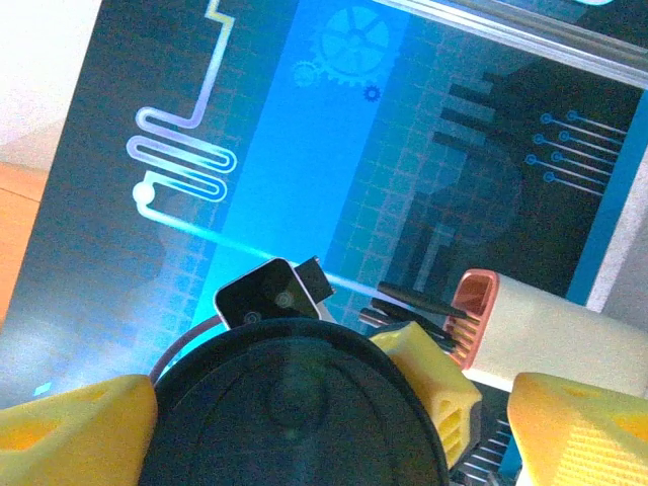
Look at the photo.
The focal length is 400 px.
| the spot at <577, 75> vs the spot at <541, 360> closest | the spot at <541, 360> |
| the spot at <438, 430> distance from viewpoint | 11.8 cm |
| straight-line distance the spot at <230, 228> to the spot at <532, 84> | 58.1 cm |
| the spot at <70, 186> distance to camera | 72.0 cm |
| the spot at <528, 41> distance from viewpoint | 66.1 cm |
| the spot at <532, 84> depth from viewpoint | 67.6 cm |
